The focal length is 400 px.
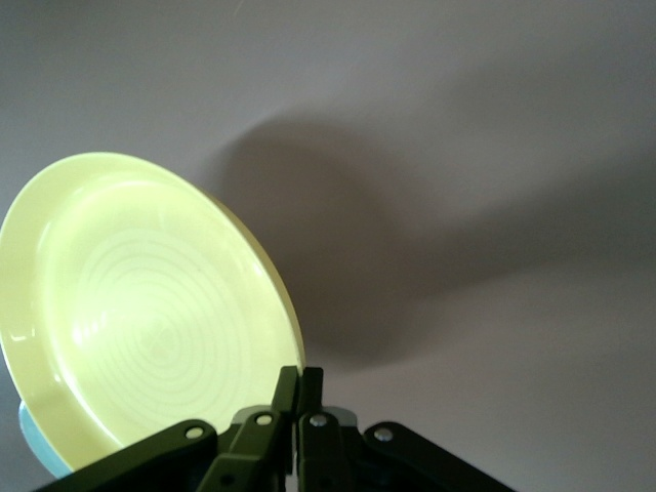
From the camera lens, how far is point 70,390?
0.642 feet

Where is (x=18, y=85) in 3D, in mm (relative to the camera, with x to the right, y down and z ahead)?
(-238, -124, 300)

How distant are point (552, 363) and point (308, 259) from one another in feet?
0.573

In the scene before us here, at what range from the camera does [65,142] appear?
30.7 cm

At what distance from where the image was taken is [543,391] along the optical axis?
263 millimetres

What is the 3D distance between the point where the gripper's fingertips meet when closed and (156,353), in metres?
0.071

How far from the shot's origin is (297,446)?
0.109 m

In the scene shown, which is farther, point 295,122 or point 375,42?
point 295,122

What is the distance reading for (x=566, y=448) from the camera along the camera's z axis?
27.4 centimetres

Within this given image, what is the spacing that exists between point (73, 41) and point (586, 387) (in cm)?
41.7

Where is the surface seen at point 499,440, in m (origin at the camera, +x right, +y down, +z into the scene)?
(0.124, 0.141, 0.288)

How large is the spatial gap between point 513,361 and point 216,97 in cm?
26.1

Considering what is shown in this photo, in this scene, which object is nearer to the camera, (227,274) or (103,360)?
(227,274)

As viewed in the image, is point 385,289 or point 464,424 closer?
point 385,289

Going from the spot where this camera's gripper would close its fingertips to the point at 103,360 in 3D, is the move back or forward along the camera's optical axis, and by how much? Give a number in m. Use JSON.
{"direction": "forward", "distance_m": 0.024}

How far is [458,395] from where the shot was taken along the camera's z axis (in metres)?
0.284

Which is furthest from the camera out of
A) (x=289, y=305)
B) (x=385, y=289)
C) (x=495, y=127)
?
(x=385, y=289)

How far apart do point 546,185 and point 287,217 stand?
0.160 metres

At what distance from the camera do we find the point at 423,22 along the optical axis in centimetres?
20.8

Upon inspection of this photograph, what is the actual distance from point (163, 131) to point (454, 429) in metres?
0.304

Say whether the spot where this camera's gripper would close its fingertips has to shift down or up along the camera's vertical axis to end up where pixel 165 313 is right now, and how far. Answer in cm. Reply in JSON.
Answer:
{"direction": "up", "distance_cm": 3.1}

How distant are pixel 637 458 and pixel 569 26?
0.271 metres

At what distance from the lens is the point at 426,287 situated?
0.261 m

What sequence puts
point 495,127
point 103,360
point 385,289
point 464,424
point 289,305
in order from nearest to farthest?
point 289,305, point 103,360, point 495,127, point 385,289, point 464,424

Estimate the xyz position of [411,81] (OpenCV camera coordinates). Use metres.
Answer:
(0.045, -0.093, 0.220)

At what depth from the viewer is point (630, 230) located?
213 millimetres

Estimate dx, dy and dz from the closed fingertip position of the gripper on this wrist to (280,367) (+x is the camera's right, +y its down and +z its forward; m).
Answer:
(-0.011, -0.009, 0.005)
